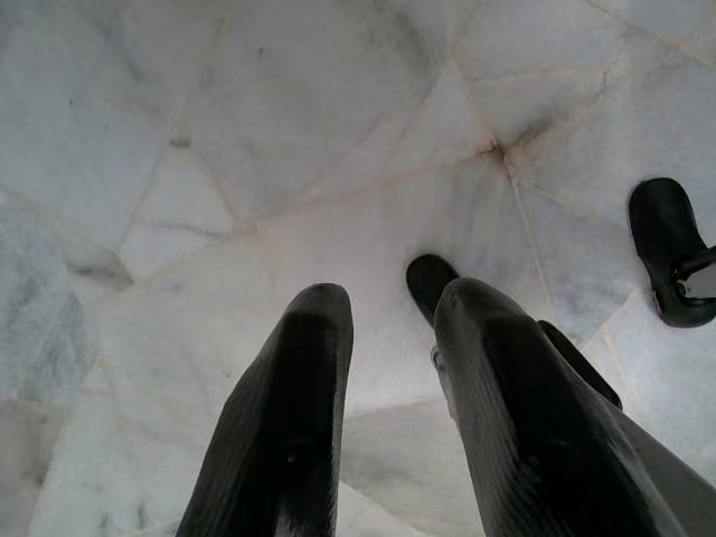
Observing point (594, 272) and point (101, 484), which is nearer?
point (594, 272)

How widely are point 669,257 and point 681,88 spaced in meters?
0.225

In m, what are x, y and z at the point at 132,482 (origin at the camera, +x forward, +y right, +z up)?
(0.782, -0.395, -0.370)

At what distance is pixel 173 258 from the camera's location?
2.385ft

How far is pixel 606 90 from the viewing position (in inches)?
23.86

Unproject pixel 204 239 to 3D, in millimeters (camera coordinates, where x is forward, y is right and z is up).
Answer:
(715, -247, 46)

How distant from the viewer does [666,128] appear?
59.9 centimetres

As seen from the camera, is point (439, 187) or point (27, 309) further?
point (27, 309)

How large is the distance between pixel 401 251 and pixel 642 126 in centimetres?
36.3

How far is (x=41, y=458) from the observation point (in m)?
0.802

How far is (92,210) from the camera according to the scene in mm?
743

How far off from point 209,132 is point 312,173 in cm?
17.6

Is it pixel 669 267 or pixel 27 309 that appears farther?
pixel 27 309

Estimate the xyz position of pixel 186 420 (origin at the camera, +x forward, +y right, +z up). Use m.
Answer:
(0.754, -0.290, -0.251)

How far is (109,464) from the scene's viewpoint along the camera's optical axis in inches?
30.93

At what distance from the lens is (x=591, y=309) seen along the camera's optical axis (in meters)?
0.629

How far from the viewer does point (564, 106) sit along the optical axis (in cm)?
61.5

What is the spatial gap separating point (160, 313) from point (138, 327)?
0.048 metres

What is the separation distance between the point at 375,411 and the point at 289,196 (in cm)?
35.0

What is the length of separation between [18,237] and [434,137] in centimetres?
71.1

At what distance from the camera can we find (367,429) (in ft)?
2.276
